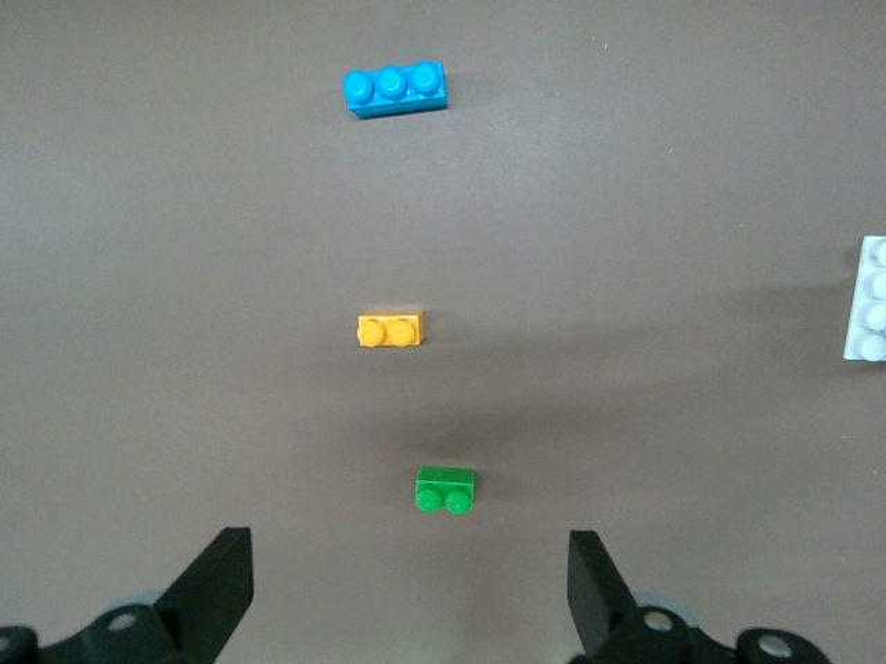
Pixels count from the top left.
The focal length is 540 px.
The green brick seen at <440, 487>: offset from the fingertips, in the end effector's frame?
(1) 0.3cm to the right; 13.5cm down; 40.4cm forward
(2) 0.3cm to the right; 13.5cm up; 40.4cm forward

1

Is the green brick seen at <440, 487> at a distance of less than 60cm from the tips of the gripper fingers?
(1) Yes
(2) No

1

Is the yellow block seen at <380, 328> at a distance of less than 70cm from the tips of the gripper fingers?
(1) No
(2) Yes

2

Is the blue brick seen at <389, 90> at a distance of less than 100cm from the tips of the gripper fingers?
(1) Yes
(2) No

1

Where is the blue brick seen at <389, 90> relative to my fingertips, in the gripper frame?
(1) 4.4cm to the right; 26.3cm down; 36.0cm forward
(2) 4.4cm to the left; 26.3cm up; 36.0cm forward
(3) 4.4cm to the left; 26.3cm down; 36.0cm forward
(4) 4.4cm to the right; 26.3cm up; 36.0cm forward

2

